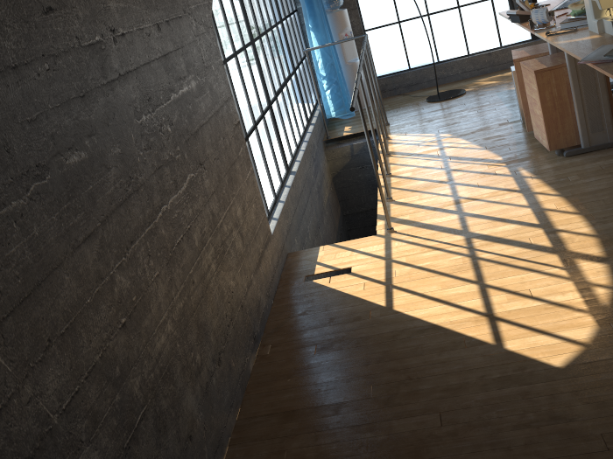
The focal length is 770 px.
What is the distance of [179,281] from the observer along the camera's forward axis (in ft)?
8.58

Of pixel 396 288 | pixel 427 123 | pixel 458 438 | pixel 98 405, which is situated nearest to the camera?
pixel 98 405

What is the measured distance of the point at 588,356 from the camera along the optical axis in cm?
274

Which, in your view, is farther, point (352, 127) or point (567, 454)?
point (352, 127)

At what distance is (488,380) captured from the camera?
276cm

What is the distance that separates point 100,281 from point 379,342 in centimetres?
148

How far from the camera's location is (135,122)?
250 centimetres

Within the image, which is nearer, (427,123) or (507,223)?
(507,223)

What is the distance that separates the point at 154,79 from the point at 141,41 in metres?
0.15

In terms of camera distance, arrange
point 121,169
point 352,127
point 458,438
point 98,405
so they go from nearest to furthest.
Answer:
point 98,405, point 121,169, point 458,438, point 352,127

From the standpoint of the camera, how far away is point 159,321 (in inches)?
93.8

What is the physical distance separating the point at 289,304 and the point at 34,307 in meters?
2.16

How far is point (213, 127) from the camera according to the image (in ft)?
11.2

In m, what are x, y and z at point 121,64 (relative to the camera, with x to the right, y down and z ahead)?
(-0.61, -0.54, 2.47)

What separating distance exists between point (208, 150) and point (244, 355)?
87 cm

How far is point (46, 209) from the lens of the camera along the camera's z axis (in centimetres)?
182

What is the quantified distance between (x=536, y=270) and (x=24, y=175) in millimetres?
2397

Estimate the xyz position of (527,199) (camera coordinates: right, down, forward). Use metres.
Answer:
(1.21, -0.17, 4.29)

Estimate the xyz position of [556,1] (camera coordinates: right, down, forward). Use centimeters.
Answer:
(202, -185, 620)

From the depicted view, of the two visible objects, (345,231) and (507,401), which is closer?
(507,401)

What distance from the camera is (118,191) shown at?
226cm

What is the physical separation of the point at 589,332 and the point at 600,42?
1.90m

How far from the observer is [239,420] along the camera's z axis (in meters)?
2.92
